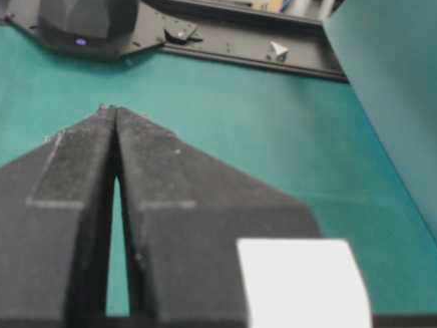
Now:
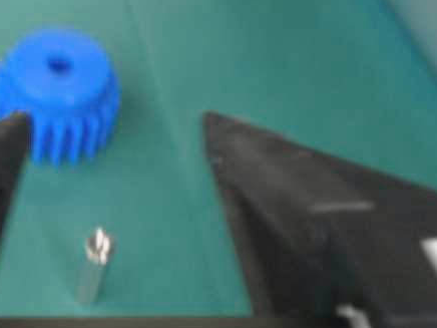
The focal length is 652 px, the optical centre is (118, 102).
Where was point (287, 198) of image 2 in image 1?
on the gripper
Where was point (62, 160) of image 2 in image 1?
out of view
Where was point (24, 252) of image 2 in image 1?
out of view
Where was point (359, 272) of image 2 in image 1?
on the gripper
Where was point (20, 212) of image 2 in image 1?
out of view
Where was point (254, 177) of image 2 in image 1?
on the gripper
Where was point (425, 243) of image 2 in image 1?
on the gripper
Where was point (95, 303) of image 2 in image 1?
out of view
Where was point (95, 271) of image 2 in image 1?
out of view
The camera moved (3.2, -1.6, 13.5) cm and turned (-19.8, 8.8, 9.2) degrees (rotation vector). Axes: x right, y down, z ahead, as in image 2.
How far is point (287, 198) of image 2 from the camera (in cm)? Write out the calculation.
Match in image 1: it moves with the camera, so can't triangulate
Depth ≈ 10.0 cm
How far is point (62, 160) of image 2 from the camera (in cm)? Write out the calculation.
Match in image 1: out of view, so can't triangulate
Depth ≈ 33.4 cm
